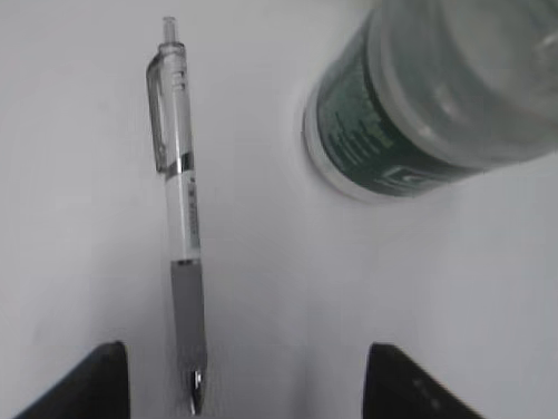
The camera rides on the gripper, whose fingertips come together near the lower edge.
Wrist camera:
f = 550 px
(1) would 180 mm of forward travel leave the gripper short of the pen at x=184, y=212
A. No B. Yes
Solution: A
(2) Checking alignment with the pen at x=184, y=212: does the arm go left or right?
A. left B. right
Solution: A
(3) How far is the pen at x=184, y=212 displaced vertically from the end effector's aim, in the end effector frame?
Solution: 12 mm up
